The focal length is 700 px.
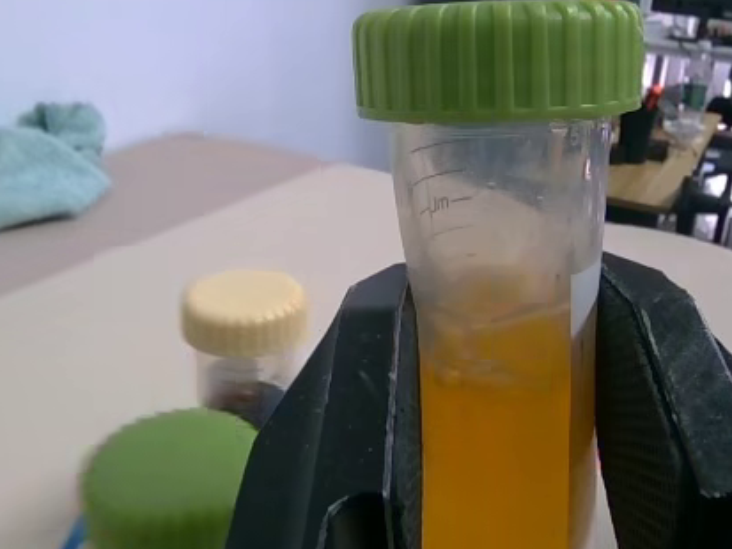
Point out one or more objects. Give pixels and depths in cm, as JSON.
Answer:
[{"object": "yellow-orange tube", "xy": [495, 395], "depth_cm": 8.4}]

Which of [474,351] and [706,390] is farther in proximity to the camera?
[474,351]

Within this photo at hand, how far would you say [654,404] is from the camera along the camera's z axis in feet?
0.210

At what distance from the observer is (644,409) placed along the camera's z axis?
0.220 ft

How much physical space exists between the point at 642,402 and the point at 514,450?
0.022 m

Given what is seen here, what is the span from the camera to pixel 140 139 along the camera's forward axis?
0.774 metres

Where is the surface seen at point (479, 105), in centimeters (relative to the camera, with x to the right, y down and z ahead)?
(1.1, -1.7, 7.0)

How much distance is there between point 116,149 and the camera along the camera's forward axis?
753mm

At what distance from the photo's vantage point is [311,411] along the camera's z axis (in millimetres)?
68

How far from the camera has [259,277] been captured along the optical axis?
0.210 metres

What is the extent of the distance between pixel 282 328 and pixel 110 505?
0.246 feet

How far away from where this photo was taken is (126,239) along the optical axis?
1.771ft

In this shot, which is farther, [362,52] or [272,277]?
[272,277]

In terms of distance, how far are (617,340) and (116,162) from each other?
2.338 feet

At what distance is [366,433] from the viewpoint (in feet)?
0.208

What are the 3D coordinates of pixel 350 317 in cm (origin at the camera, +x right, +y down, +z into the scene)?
(-0.2, 0.5, 8.1)
